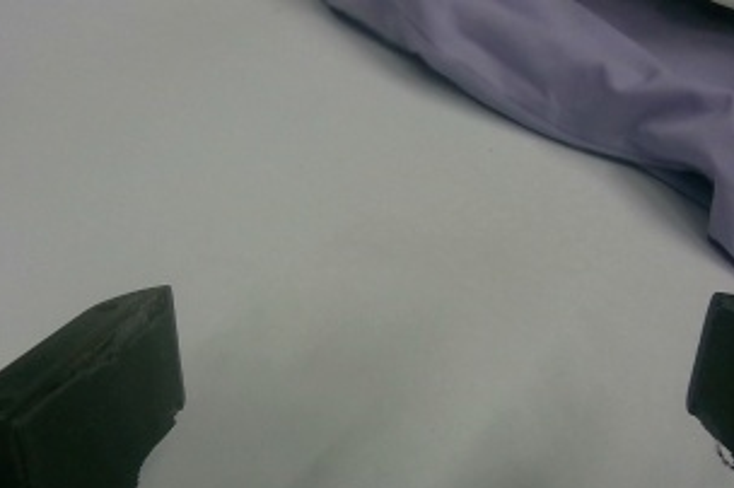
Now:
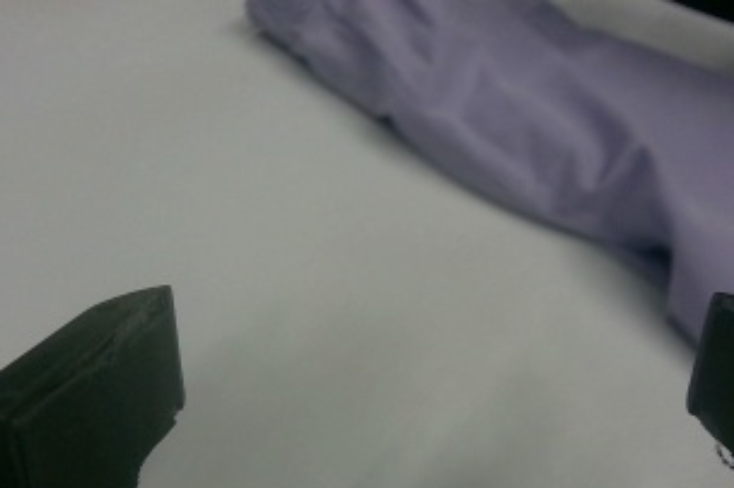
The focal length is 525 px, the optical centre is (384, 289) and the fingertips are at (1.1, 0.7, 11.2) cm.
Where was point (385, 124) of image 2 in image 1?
[416, 60]
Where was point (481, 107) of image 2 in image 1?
[505, 33]
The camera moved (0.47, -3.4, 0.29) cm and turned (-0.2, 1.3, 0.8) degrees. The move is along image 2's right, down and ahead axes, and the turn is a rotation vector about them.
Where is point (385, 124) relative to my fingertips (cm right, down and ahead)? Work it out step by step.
Same point in image 1: (416, 60)
Lens distortion: small
Without the rotation = (416, 60) rotated by (0.2, -1.3, -0.8) degrees = (401, 58)
Parallax in y = 58 - 124 = -66 px
Pixels from centre = 58 - 289 = -231 px
Depth = (focal length * move down - pixels from centre * move ahead) / parallax = (525 * (-3.4) - (-231) * 0.29) / (-66) = (-1785 - (-66.99)) / (-66) = -1718.01 / (-66) = 26.0 cm
Right of the camera = (x - centre x) * depth / focal length = (385 - 384) * 26.0 / 525 = 0.0 cm
Down from the camera = (y - centre y) * depth / focal length = (124 - 289) * 26.0 / 525 = -8.2 cm
From the fingertips = (right, down, depth) - fingertips = (0.0, -8.2, 26.0) - (1.1, 0.7, 11.2) = (-1.1, -8.9, 14.8) cm
Between the fingers? no
